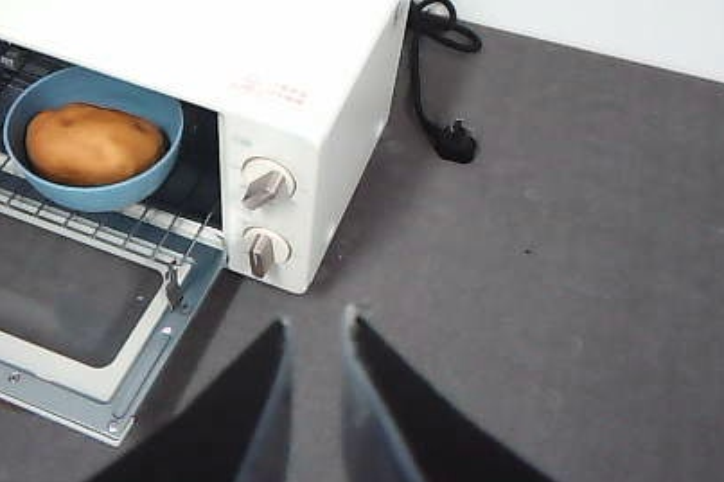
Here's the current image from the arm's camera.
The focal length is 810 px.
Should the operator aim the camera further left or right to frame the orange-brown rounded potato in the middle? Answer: left
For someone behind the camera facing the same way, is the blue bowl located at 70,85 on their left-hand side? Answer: yes
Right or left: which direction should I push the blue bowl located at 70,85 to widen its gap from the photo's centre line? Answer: left
